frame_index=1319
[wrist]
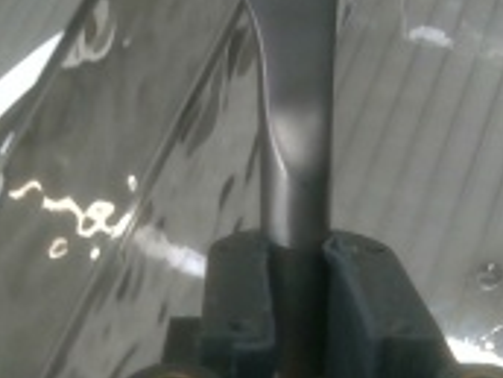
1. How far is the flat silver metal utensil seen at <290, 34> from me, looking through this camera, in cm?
8 cm.
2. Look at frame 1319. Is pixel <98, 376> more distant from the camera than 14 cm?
Yes.
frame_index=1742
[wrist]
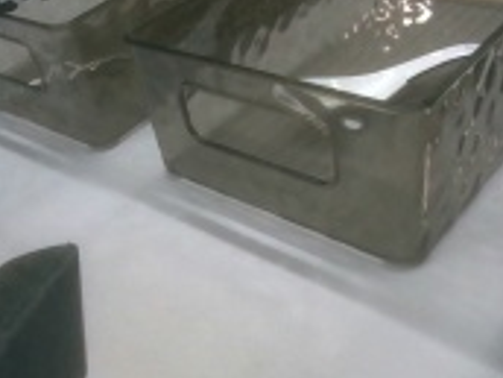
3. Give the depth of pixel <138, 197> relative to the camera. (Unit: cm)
33 cm.
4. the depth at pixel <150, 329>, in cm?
25 cm.
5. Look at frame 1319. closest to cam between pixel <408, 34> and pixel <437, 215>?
Pixel <437, 215>.
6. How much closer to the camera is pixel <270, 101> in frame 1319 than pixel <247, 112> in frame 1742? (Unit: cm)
19 cm.
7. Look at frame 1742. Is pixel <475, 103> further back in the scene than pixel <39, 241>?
No.
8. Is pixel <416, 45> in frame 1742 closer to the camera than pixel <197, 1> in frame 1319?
No.
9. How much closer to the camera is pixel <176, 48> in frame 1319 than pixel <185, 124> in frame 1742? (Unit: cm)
9 cm.
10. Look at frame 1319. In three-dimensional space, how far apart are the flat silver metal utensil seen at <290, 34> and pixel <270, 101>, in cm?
1 cm.
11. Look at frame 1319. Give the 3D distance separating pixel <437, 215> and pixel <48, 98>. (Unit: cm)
12 cm.
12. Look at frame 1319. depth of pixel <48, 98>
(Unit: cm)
16 cm.
